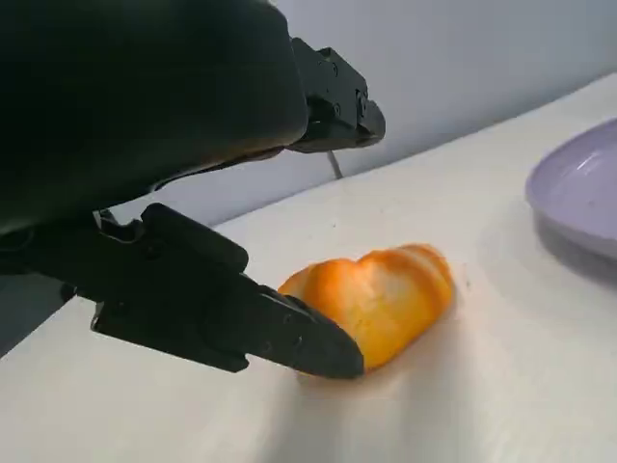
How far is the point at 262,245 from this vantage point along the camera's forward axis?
46.0 cm

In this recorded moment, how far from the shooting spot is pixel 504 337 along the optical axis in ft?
0.622

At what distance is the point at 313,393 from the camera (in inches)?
8.24

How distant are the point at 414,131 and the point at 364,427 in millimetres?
405

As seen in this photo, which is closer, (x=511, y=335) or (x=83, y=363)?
(x=511, y=335)

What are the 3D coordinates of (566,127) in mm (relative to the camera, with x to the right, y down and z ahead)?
(262, -110, 390)

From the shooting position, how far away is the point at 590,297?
0.189 meters

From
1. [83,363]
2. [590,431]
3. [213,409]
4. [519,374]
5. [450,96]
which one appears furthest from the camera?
[450,96]

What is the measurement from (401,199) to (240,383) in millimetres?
252

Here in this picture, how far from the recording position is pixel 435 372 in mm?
188

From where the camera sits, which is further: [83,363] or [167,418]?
[83,363]

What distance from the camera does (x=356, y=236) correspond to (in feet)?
1.218

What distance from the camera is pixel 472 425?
0.510ft

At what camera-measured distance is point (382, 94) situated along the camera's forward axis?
0.471m

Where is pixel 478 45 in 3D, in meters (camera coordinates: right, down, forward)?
(0.194, -0.221, 0.442)

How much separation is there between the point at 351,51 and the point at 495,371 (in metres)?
0.394

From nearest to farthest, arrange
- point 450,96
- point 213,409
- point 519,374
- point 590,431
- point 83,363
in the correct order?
point 590,431
point 519,374
point 213,409
point 83,363
point 450,96

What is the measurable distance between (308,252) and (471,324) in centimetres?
20.6

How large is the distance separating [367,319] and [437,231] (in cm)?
15.8

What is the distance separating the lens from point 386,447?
163mm

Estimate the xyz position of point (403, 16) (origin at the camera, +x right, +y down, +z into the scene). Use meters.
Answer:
(0.102, -0.247, 0.429)

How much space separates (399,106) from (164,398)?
1.346 ft
